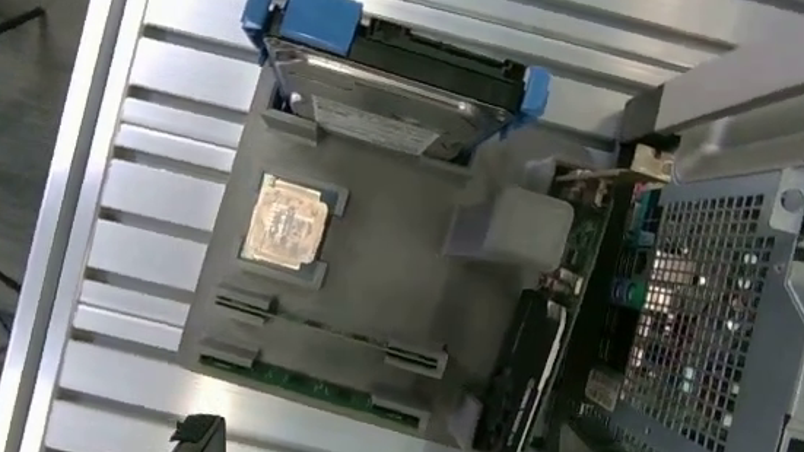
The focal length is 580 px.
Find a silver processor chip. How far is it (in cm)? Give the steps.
Location: (291, 212)
Edge pixels: (276, 264), (299, 186)
Size in the image = √((299 − 276)² + (264 − 186)²) = 81 px
Physical size ≈ 4.9 cm
Depth = focal length × physical size / size in the image = 580 × 4.9 / 81 = 35.1 cm
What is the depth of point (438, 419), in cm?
36.0
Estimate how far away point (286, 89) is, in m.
0.29
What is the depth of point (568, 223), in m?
0.23
